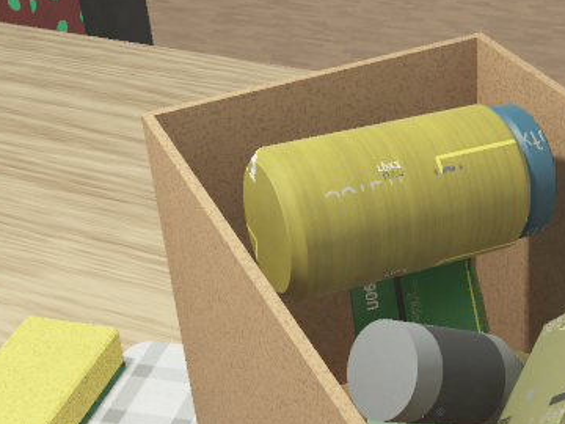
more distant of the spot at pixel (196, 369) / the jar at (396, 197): The spot at pixel (196, 369).
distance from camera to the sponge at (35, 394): 67.4 cm.
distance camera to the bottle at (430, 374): 44.5 cm.
